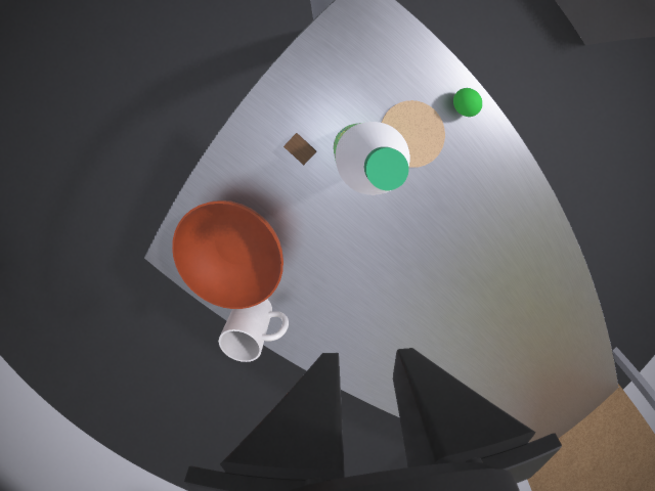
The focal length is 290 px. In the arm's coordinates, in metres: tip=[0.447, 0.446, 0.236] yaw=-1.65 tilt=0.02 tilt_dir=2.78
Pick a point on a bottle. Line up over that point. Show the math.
Bottle: pixel (379, 163)
Spot straight below the gripper: (339, 186)
Error right in the image ≈ 0.021 m
Error up in the image ≈ 0.061 m
Image right, in the arm's axes = (cos(yaw), sin(yaw)) = (cos(-1.65), sin(-1.65)) = (-0.079, -0.997)
Image up, in the arm's axes = (-sin(yaw), cos(yaw)) = (0.997, -0.079)
Move = error right × image right + error up × image up = 0.021 × (-0.079, -0.997) + 0.061 × (0.997, -0.079) = (0.059, -0.026) m
Target = tip + move = (0.447, 0.446) + (0.059, -0.026) = (0.506, 0.420) m
Distance to move = √(0.059² + (-0.026)²) = 0.064 m
Lined up before moving (within 0.02 m)? 0.064 ≥ 0.02, so no
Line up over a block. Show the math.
Block: pixel (300, 148)
Spot straight below the gripper: (339, 186)
Error right in the image ≈ -0.052 m
Error up in the image ≈ 0.058 m
Image right, in the arm's axes = (cos(yaw), sin(yaw)) = (cos(-1.65), sin(-1.65)) = (-0.079, -0.997)
Image up, in the arm's axes = (-sin(yaw), cos(yaw)) = (0.997, -0.079)
Move = error right × image right + error up × image up = -0.052 × (-0.079, -0.997) + 0.058 × (0.997, -0.079) = (0.062, 0.047) m
Target = tip + move = (0.447, 0.446) + (0.062, 0.047) = (0.509, 0.493) m
Distance to move = √(0.062² + 0.047²) = 0.078 m
Lined up before moving (within 0.02 m)? 0.078 ≥ 0.02, so no
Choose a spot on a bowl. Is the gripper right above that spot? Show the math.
Bowl: pixel (227, 255)
Spot straight below the gripper: (339, 186)
Error right in the image ≈ -0.183 m
Error up in the image ≈ -0.103 m
Image right, in the arm's axes = (cos(yaw), sin(yaw)) = (cos(-1.65), sin(-1.65)) = (-0.079, -0.997)
Image up, in the arm's axes = (-sin(yaw), cos(yaw)) = (0.997, -0.079)
Move = error right × image right + error up × image up = -0.183 × (-0.079, -0.997) + (-0.103) × (0.997, -0.079) = (-0.088, 0.191) m
Target = tip + move = (0.447, 0.446) + (-0.088, 0.191) = (0.359, 0.637) m
Distance to move = √((-0.088)² + 0.191²) = 0.210 m
Lined up (within 0.02 m)? 0.210 ≥ 0.02, so no
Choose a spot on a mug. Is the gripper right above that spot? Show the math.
Mug: pixel (253, 326)
Spot straight below the gripper: (339, 186)
Error right in the image ≈ -0.133 m
Error up in the image ≈ -0.184 m
Image right, in the arm's axes = (cos(yaw), sin(yaw)) = (cos(-1.65), sin(-1.65)) = (-0.079, -0.997)
Image up, in the arm's axes = (-sin(yaw), cos(yaw)) = (0.997, -0.079)
Move = error right × image right + error up × image up = -0.133 × (-0.079, -0.997) + (-0.184) × (0.997, -0.079) = (-0.173, 0.147) m
Target = tip + move = (0.447, 0.446) + (-0.173, 0.147) = (0.274, 0.593) m
Distance to move = √((-0.173)² + 0.147²) = 0.227 m
Lined up (within 0.02 m)? 0.227 ≥ 0.02, so no
